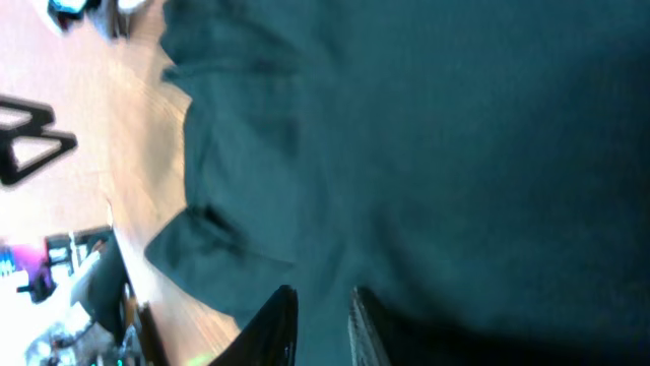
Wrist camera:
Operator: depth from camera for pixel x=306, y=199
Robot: 7 inches.
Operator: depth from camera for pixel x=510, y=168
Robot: 4 inches.
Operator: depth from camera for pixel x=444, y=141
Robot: 5 inches.
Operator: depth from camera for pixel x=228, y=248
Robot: 9 inches.
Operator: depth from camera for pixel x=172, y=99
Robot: 14 inches.
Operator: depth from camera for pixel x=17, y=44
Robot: 25 inches.
